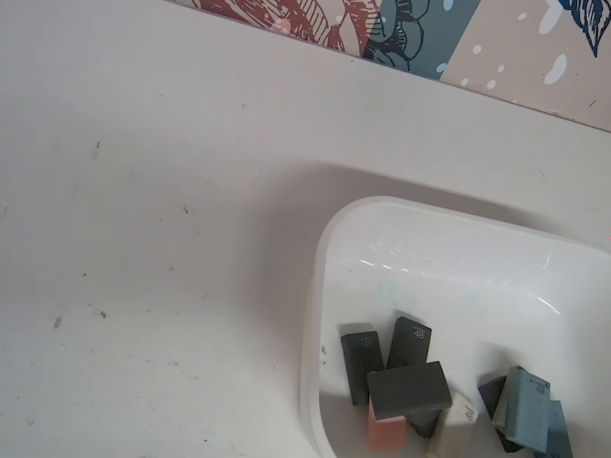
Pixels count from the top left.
The range from the camera to the dark eraser at (360, 343) is 0.267 meters.
The actual length of the black eraser at (408, 390) is close to 0.045 meters.
